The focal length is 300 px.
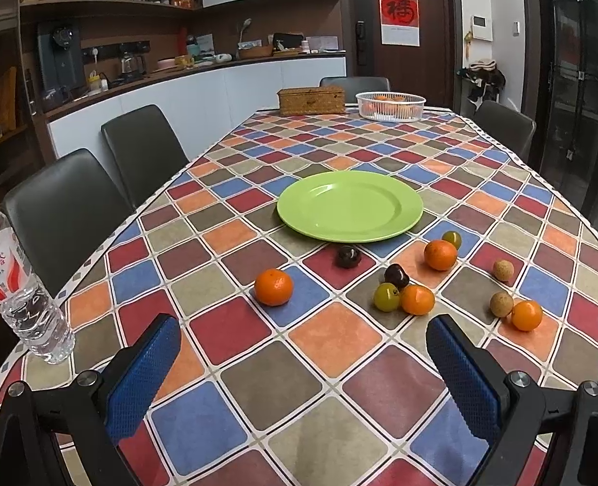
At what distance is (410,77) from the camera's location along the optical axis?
2.148 m

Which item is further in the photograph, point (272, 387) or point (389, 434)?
point (272, 387)

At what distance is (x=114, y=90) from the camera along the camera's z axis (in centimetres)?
92.2

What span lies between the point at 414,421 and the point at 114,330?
1.050ft

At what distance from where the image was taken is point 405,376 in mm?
227

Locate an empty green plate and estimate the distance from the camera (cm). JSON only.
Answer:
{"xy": [349, 205], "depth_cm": 45.9}

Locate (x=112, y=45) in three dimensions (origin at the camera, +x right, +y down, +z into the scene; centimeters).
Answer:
(-109.7, -113.2, 119.0)

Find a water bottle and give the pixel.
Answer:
[7,285]

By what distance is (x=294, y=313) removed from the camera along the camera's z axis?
0.300m

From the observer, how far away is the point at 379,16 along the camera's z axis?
1.875 meters

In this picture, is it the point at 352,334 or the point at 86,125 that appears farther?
the point at 86,125

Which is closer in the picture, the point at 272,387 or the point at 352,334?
the point at 272,387

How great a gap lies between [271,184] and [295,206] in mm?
129

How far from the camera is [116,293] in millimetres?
338

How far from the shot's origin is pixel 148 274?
0.368m

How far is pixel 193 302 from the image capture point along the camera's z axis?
0.321 meters

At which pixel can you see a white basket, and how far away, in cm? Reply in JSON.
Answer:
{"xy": [390, 106], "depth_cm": 90.5}

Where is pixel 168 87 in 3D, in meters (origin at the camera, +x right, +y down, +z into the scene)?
(-0.677, -0.795, 1.281)

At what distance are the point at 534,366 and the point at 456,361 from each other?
8.91 inches

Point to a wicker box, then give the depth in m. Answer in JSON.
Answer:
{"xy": [310, 100], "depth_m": 1.037}

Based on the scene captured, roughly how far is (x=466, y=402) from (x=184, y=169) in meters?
0.732
